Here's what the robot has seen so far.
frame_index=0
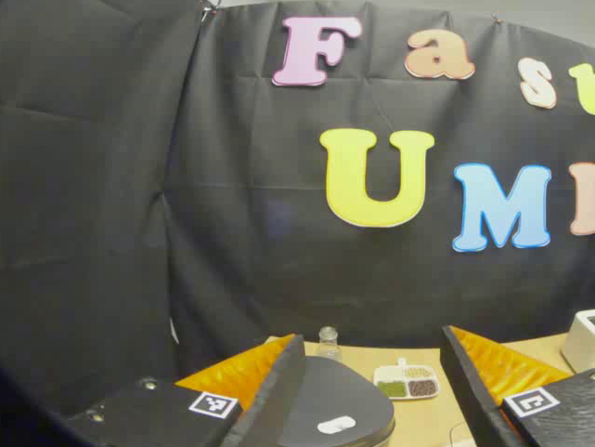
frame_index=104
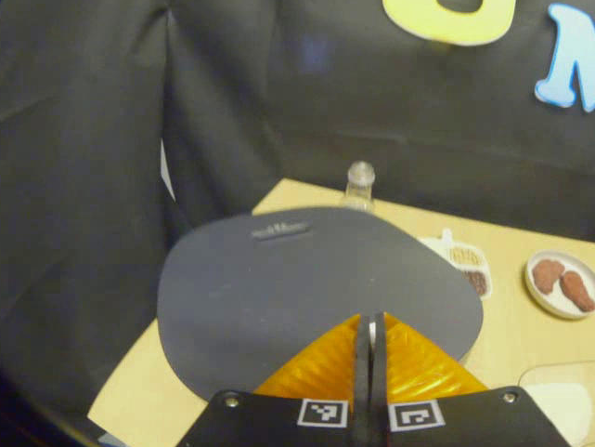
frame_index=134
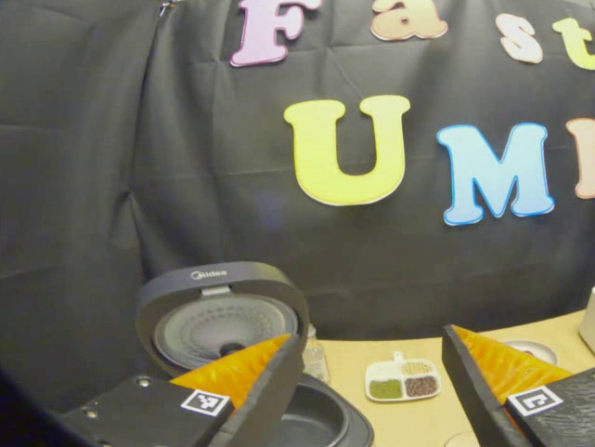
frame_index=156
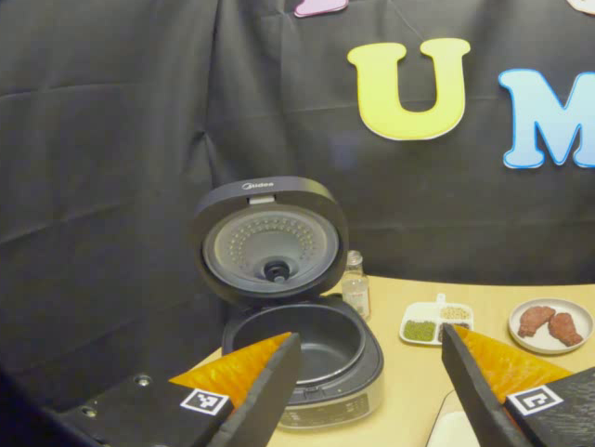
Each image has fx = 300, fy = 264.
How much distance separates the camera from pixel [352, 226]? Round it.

about 90 cm

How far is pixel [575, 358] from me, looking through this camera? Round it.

about 34 cm

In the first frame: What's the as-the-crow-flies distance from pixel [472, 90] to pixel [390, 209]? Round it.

about 55 cm

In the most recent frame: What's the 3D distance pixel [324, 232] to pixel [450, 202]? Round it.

about 47 cm

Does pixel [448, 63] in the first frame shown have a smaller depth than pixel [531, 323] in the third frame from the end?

no

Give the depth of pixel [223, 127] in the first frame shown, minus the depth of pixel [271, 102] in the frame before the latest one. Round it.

13 cm

